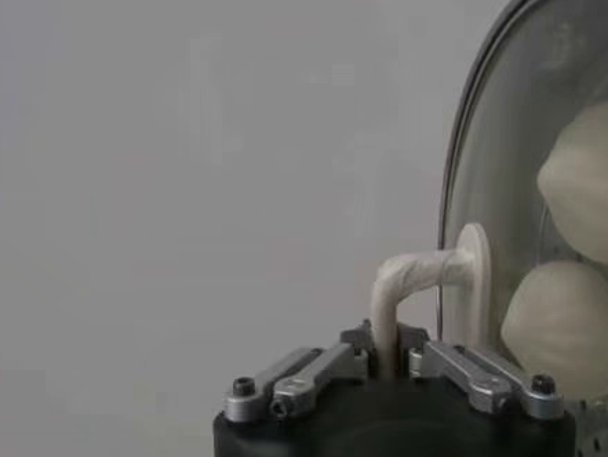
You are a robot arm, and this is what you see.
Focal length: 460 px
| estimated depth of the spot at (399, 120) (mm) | 573 |
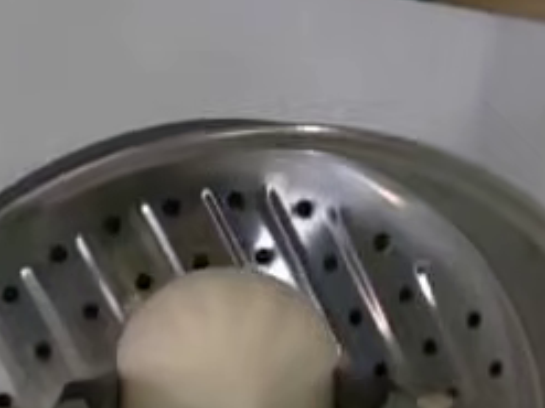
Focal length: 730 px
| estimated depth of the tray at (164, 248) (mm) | 271 |
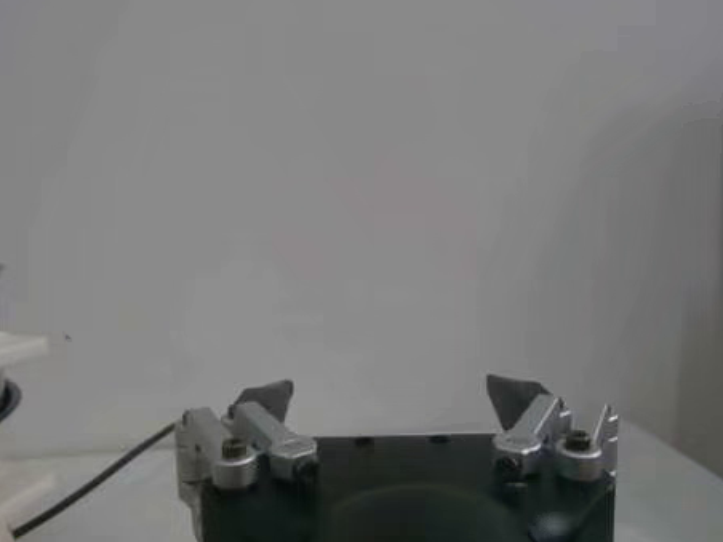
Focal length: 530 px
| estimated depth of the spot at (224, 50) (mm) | 569 |
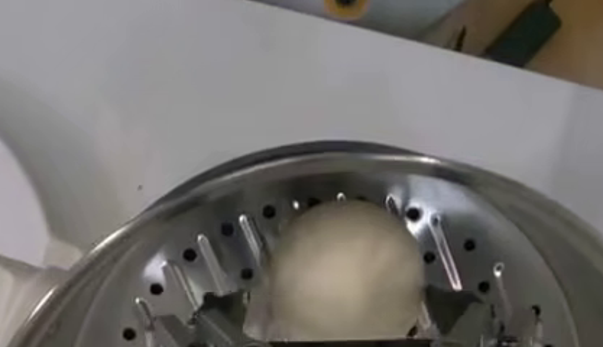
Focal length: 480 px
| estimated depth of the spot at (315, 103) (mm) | 391 |
